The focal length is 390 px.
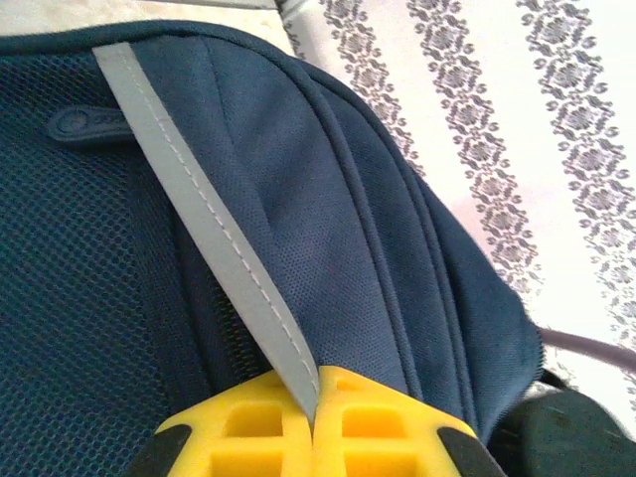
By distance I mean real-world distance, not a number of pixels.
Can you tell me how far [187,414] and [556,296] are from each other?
0.71m

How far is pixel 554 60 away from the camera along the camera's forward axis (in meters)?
0.52

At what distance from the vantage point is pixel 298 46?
0.70m

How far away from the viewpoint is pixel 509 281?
0.67m

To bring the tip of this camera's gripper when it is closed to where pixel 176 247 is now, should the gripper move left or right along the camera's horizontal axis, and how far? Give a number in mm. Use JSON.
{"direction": "left", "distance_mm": 34}

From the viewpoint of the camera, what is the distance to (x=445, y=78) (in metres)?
0.60

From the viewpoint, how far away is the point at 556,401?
15.6 centimetres

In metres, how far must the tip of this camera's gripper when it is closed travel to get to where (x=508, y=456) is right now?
0.10

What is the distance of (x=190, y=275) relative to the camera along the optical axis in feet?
0.31

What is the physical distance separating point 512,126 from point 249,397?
62.1 centimetres

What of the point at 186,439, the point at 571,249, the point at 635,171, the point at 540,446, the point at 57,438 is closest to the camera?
the point at 186,439

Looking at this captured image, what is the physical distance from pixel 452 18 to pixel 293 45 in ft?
0.93

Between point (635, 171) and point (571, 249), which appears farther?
point (571, 249)

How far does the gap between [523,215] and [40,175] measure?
0.66 metres

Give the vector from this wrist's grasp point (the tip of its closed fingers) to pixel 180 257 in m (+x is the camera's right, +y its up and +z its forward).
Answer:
(-0.032, 0.030, 0.001)

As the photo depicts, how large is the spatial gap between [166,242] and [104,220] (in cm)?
1.7

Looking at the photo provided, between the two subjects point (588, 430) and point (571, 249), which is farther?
point (571, 249)

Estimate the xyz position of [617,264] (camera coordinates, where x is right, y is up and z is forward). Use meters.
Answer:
(0.450, -0.034, 0.568)

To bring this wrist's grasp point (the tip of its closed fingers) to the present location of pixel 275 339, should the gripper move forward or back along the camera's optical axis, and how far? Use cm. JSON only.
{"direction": "back", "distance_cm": 2.1}

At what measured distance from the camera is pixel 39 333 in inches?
3.48

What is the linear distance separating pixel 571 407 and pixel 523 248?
0.54 metres

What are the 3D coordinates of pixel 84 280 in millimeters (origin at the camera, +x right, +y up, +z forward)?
(-54, -9, 92)

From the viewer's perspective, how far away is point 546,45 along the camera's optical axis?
51.5 centimetres

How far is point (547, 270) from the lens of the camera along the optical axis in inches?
24.60

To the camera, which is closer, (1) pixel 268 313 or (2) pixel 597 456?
(1) pixel 268 313

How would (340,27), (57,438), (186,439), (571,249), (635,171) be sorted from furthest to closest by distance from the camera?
(340,27) → (571,249) → (635,171) → (57,438) → (186,439)

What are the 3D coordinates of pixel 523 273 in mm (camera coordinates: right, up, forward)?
(353, -53, 647)
